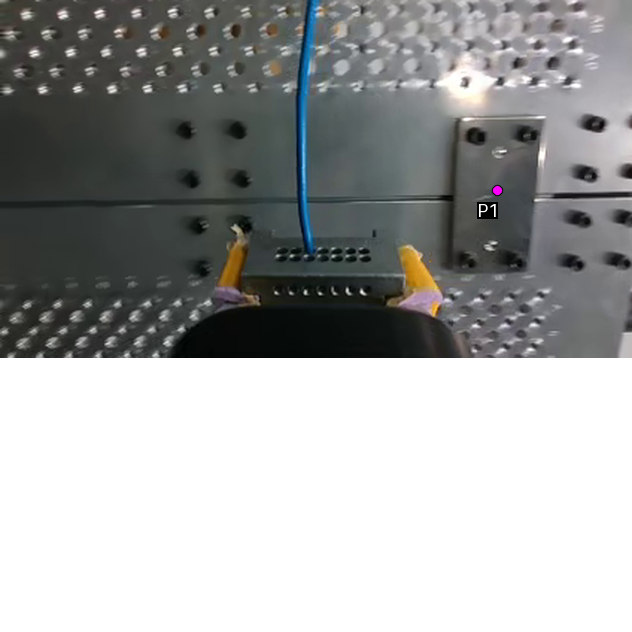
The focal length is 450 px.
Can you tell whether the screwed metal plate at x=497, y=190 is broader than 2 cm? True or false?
True

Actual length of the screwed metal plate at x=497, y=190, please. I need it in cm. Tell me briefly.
Taking its longest dimension, the screwed metal plate at x=497, y=190 measures about 9.8 cm.

